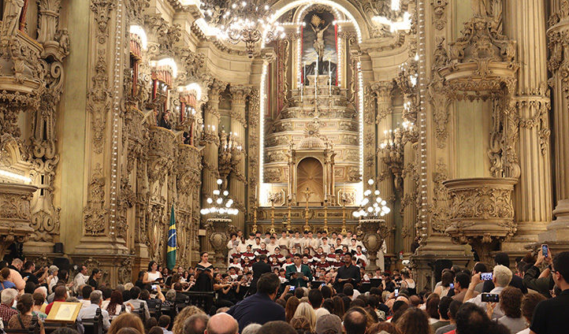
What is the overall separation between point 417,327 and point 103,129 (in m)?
15.7

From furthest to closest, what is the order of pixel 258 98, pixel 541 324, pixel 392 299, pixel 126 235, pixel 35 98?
pixel 258 98 > pixel 126 235 > pixel 35 98 > pixel 392 299 > pixel 541 324

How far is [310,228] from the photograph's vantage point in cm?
3676

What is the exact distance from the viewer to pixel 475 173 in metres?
17.4

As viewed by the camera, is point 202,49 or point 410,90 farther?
point 202,49

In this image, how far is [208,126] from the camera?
1408 inches

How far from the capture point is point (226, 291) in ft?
56.4

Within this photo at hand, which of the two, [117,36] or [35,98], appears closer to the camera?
[35,98]

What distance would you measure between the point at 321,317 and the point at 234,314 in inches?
57.6

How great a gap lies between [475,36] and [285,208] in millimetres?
23901

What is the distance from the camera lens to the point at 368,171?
36.9 meters

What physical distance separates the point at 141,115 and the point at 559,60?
15747 millimetres

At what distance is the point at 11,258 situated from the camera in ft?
58.3

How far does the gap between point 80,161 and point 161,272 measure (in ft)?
16.3

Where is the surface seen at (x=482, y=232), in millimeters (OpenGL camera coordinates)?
(3685, -1224, -14057)

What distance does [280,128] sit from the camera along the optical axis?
39.7 metres

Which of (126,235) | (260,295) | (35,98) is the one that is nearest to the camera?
(260,295)

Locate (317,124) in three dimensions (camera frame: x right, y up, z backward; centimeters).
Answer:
(173, 218, -3900)

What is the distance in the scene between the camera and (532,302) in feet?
21.4

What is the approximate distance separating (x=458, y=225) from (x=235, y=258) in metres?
14.7

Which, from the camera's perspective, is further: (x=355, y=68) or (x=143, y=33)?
(x=355, y=68)

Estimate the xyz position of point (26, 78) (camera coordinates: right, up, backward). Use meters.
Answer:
(-5.62, 1.93, -16.41)

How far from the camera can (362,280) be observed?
64.4 feet
